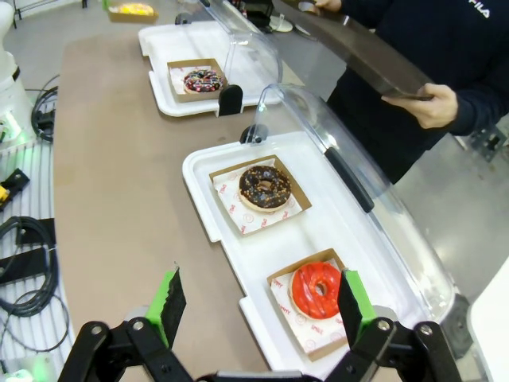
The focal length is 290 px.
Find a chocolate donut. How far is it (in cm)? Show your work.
Pixel: (266, 187)
Opposite edges: (239, 189), (290, 189)
Apparent size = 290 - 239 = 51 px
Physical size ≈ 9.2 cm
Depth = focal length × physical size / apparent size = 290 × 9.2 / 51 = 52.3 cm
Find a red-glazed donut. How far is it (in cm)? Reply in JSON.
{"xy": [315, 282], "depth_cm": 41.9}
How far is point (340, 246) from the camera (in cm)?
50.2
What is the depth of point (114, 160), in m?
0.510
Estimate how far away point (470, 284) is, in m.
1.572
